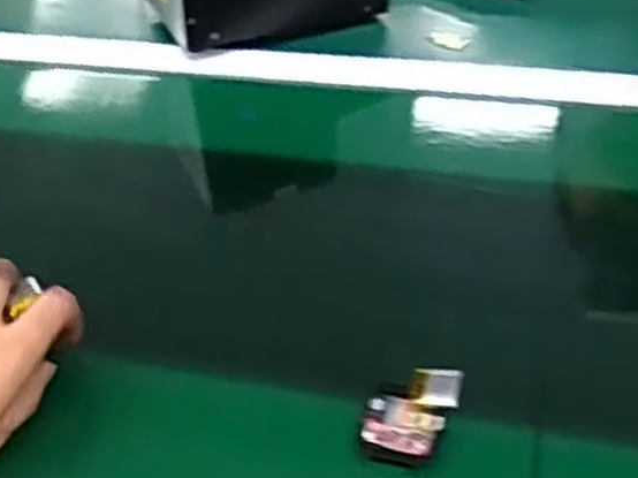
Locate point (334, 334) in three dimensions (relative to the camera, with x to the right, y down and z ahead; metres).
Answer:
(0.015, 0.096, 0.909)

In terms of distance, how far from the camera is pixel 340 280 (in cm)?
89.6

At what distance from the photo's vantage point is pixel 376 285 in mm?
916

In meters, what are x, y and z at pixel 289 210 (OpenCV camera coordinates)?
(-0.028, -0.027, 0.851)

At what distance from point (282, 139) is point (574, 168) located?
1.061 feet

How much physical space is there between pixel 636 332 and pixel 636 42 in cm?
36.1

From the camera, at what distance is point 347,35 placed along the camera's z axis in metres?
0.791

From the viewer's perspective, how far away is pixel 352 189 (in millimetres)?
876

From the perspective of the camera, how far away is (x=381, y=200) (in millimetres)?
893

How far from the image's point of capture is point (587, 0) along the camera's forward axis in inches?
39.47

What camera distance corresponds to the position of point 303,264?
2.873ft

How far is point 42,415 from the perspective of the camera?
430 mm

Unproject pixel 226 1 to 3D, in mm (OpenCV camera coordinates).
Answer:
(-74, -185, 717)

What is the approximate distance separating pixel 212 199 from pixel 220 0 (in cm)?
18.1

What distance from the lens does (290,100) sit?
778 mm
